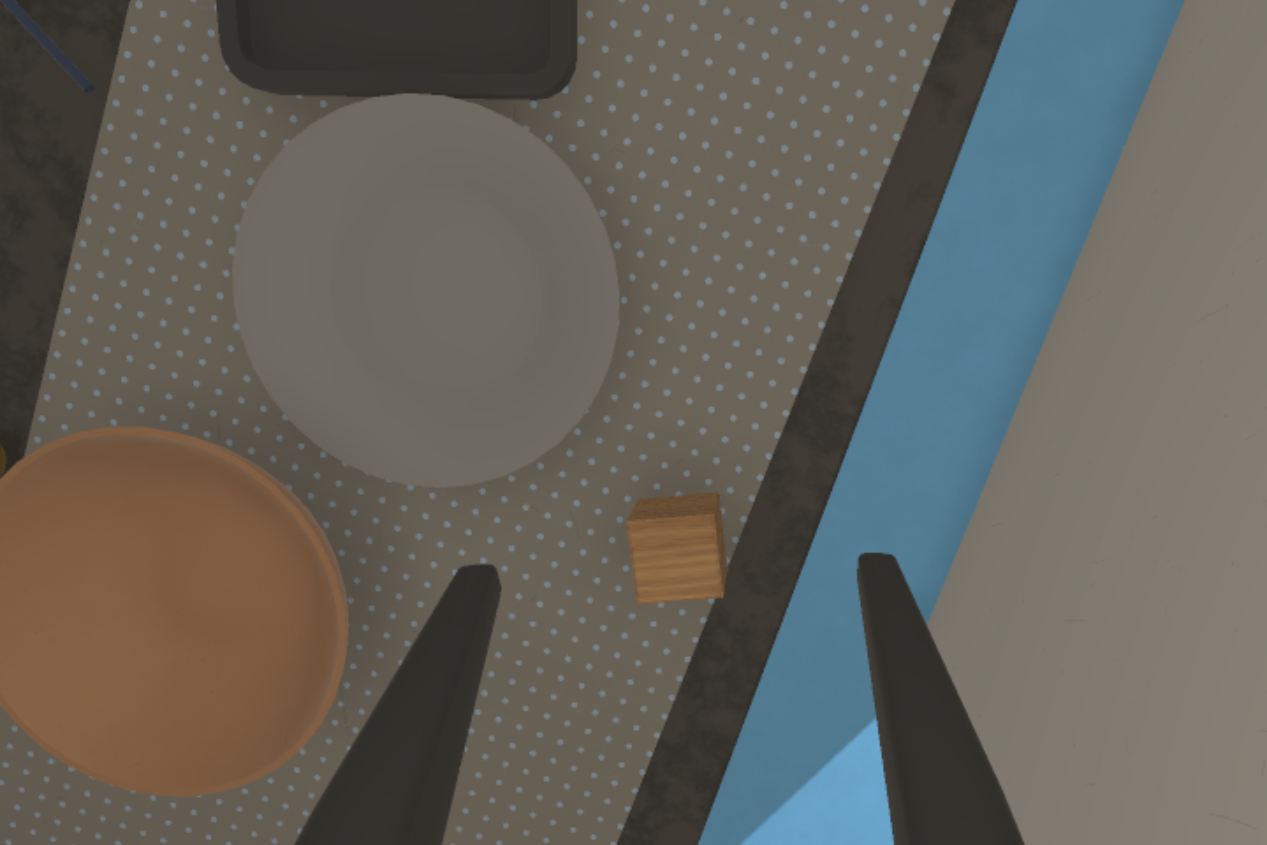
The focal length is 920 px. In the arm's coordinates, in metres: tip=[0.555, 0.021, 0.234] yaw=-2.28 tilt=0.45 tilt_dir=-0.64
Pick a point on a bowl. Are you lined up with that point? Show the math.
Bowl: at (164, 611)
Where the gripper would land: (740, 364)
Error right in the image ≈ -0.271 m
Error up in the image ≈ -0.107 m
Image right, in the arm's axes = (cos(yaw), sin(yaw)) = (cos(-2.28), sin(-2.28)) = (-0.651, -0.759)
Image up, in the arm's axes = (-sin(yaw), cos(yaw)) = (0.759, -0.651)
Move = error right × image right + error up × image up = -0.271 × (-0.651, -0.759) + (-0.107) × (0.759, -0.651) = (0.095, 0.275) m
Target = tip + move = (0.555, 0.021) + (0.095, 0.275) = (0.650, 0.296) m
Distance to move = √(0.095² + 0.275²) = 0.291 m
Lined up (within 0.02 m)? 0.291 ≥ 0.02, so no
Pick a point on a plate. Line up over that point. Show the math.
Plate: at (426, 289)
Where the gripper would land: (740, 364)
Error right in the image ≈ -0.133 m
Error up in the image ≈ 0.036 m
Image right, in the arm's axes = (cos(yaw), sin(yaw)) = (cos(-2.28), sin(-2.28)) = (-0.651, -0.759)
Image up, in the arm's axes = (-sin(yaw), cos(yaw)) = (0.759, -0.651)
Move = error right × image right + error up × image up = -0.133 × (-0.651, -0.759) + 0.036 × (0.759, -0.651) = (0.114, 0.078) m
Target = tip + move = (0.555, 0.021) + (0.114, 0.078) = (0.669, 0.099) m
Distance to move = √(0.114² + 0.078²) = 0.138 m
Lined up before moving (within 0.02 m)? 0.138 ≥ 0.02, so no
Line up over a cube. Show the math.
Cube: at (678, 548)
Where the gripper would land: (740, 364)
Error right in the image ≈ -0.027 m
Error up in the image ≈ -0.070 m
Image right, in the arm's axes = (cos(yaw), sin(yaw)) = (cos(-2.28), sin(-2.28)) = (-0.651, -0.759)
Image up, in the arm's axes = (-sin(yaw), cos(yaw)) = (0.759, -0.651)
Move = error right × image right + error up × image up = -0.027 × (-0.651, -0.759) + (-0.070) × (0.759, -0.651) = (-0.036, 0.066) m
Target = tip + move = (0.555, 0.021) + (-0.036, 0.066) = (0.519, 0.087) m
Distance to move = √((-0.036)² + 0.066²) = 0.075 m
Lined up before moving (within 0.02 m)? 0.075 ≥ 0.02, so no
